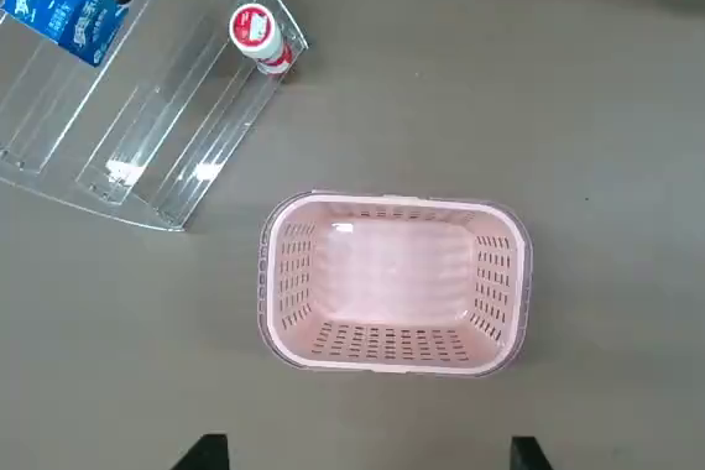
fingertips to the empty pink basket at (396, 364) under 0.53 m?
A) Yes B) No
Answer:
A) Yes
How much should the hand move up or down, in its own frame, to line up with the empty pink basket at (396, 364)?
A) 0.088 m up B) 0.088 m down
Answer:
B) 0.088 m down
